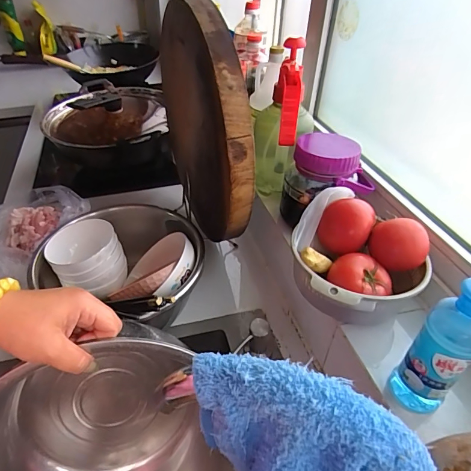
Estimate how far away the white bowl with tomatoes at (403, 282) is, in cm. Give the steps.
Opposite edges: (302, 214), (407, 306)
Physical span ≈ 18.3 cm
Span in pixels = √((407 − 302)² + (306 − 214)²) = 140 px
Focal length ≈ 370 px
Distance from the camera = focal length × physical span / span in pixels = 370 × 18.3 / 140 = 48.4 cm
